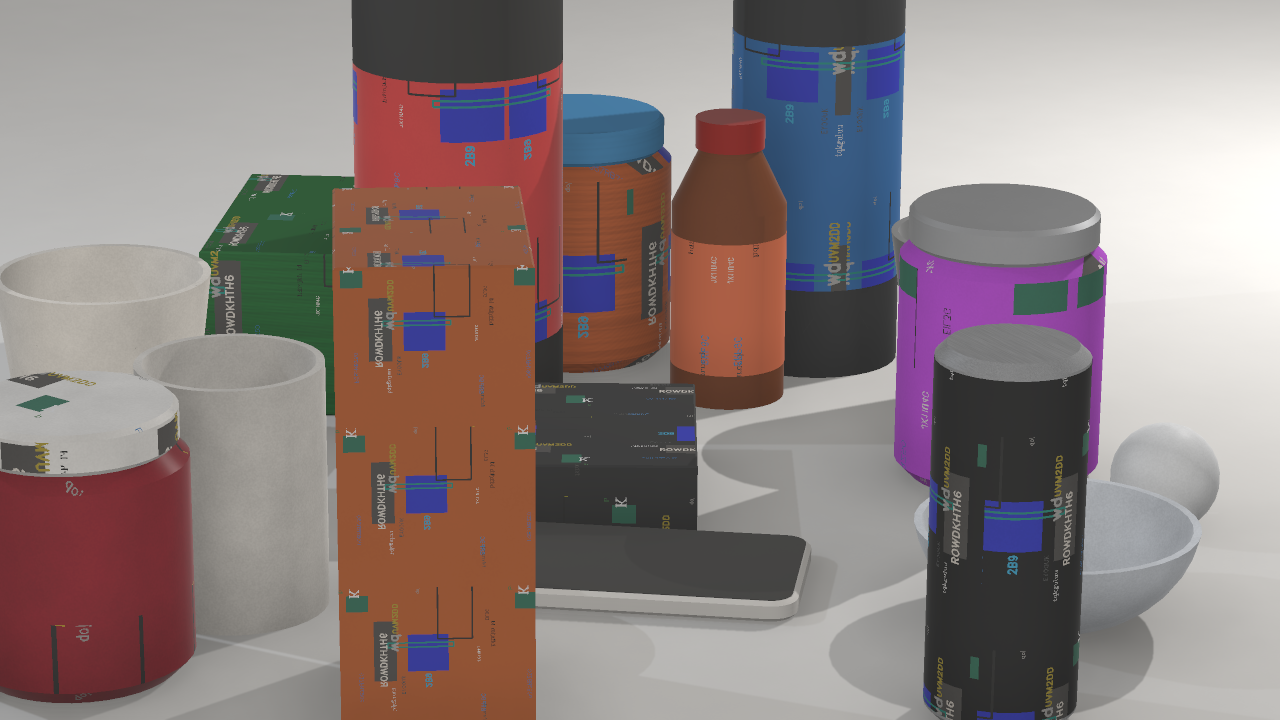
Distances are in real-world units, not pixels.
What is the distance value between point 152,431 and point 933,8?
1188 millimetres

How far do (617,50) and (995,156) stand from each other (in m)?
0.327

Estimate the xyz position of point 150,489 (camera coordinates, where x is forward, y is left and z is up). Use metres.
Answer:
(1.266, 0.168, -0.044)

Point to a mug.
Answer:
(252,476)

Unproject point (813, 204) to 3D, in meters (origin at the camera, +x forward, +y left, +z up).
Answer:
(1.612, -0.076, 0.068)

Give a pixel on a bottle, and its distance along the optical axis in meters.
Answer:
(729,267), 1.573 meters

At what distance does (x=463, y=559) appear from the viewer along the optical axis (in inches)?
47.53

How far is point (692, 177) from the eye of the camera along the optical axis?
5.176ft

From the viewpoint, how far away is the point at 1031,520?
4.038 ft

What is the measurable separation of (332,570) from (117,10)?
101.5 centimetres

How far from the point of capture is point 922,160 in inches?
78.82

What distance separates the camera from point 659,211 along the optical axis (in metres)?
1.635

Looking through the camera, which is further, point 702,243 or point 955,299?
point 702,243

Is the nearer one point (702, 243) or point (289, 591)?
point (289, 591)

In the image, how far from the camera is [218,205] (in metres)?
1.905

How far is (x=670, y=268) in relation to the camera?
5.464ft

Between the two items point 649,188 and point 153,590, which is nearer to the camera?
point 153,590

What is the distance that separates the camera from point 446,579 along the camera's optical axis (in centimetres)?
120.9

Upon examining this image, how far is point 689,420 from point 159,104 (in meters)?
0.711
